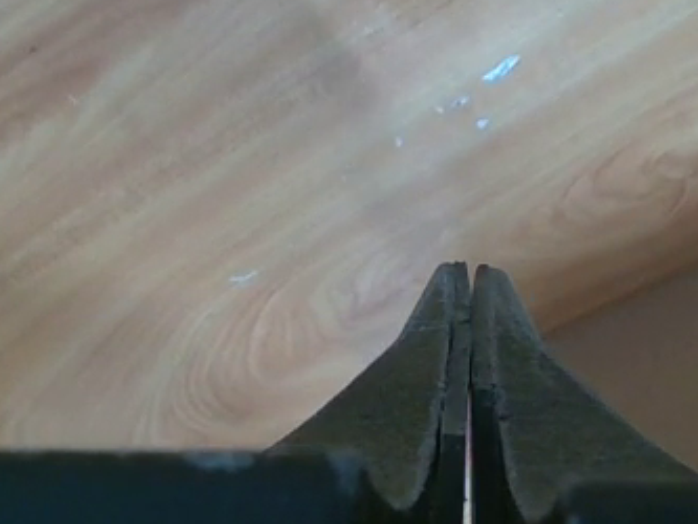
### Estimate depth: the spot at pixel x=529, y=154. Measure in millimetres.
195 millimetres.

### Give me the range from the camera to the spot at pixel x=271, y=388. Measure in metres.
0.248 metres.

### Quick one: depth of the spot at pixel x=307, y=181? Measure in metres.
0.200 metres.

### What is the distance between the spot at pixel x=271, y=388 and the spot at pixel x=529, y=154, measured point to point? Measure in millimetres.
97 millimetres.

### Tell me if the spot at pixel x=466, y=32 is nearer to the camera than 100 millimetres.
Nope.

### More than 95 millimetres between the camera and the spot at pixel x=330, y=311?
Yep.

